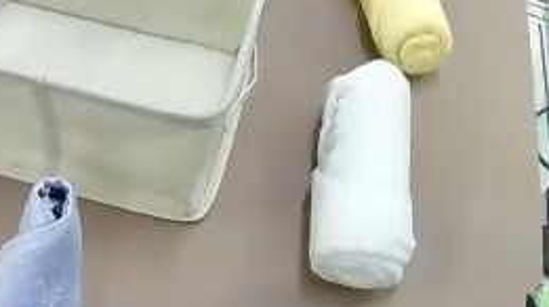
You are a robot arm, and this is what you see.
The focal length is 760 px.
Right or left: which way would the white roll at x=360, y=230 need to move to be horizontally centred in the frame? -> Left.
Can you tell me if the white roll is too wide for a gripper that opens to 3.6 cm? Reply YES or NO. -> YES.
